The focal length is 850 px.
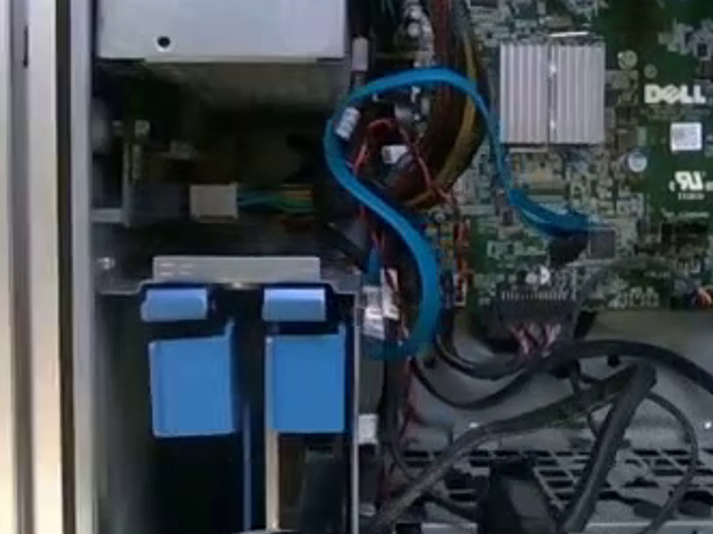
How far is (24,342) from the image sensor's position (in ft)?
1.22

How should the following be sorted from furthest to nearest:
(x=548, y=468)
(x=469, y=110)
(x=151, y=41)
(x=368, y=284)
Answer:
1. (x=548, y=468)
2. (x=368, y=284)
3. (x=469, y=110)
4. (x=151, y=41)

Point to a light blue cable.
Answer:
[475, 106]

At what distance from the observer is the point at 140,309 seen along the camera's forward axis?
23.2cm

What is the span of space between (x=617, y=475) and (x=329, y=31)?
0.22 meters

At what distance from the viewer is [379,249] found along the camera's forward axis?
310 mm

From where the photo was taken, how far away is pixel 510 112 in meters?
0.35

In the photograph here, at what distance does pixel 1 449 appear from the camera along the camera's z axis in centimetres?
37.5

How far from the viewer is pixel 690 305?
367 mm

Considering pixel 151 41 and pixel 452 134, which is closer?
pixel 151 41

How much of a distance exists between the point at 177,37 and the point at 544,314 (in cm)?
21.2

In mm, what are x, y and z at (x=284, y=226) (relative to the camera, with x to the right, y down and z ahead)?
(-26, -15, 311)

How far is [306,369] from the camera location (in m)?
0.23

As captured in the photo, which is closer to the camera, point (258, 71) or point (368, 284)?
point (258, 71)

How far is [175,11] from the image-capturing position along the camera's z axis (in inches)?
8.26

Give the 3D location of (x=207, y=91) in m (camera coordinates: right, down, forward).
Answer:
(-0.047, -0.056, 0.266)

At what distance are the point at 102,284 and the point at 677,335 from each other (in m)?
0.27

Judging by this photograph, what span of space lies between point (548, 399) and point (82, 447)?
0.22 metres
